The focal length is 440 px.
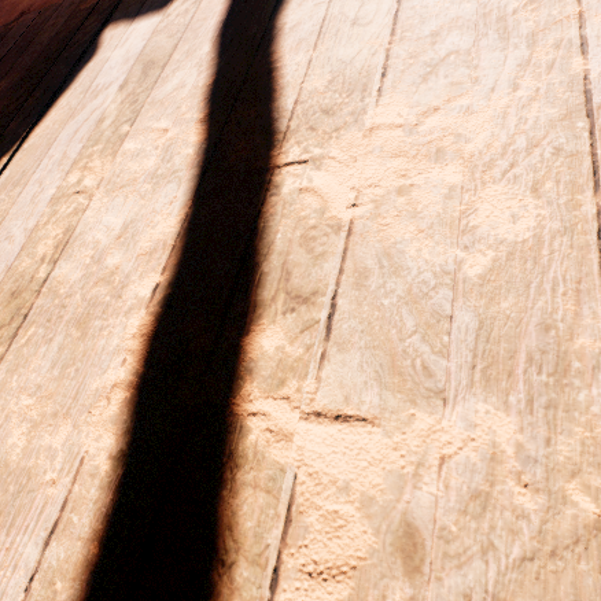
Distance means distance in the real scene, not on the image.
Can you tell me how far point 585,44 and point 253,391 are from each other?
1151 mm

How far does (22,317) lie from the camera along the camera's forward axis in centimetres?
132

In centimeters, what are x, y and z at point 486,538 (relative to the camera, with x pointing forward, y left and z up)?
(73, -27, -35)

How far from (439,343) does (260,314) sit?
1.28 feet

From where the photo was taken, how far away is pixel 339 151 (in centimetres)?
119

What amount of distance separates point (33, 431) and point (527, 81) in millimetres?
1522

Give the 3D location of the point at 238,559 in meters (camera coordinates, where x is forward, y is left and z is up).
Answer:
(0.81, 0.11, -0.45)

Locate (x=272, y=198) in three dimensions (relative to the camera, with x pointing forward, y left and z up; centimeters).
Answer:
(119, 8, 29)

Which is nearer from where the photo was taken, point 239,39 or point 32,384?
point 32,384

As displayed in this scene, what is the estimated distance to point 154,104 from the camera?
1.66 meters

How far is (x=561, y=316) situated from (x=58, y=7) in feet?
12.0

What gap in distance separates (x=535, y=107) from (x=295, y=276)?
0.69 meters

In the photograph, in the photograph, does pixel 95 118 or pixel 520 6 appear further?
pixel 95 118

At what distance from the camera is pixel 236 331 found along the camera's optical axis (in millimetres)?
1030

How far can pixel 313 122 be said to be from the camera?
4.21ft

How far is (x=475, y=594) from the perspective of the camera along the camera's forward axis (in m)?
0.70

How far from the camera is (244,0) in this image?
1.82m

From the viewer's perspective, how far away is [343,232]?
3.45ft

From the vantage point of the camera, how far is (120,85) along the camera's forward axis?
6.14 ft

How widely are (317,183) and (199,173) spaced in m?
0.43

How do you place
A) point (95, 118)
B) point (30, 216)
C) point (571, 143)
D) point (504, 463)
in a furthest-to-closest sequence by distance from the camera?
point (95, 118) > point (30, 216) > point (571, 143) > point (504, 463)

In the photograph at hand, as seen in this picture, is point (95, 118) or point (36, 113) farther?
point (36, 113)

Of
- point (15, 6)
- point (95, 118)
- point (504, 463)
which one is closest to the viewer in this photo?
point (504, 463)
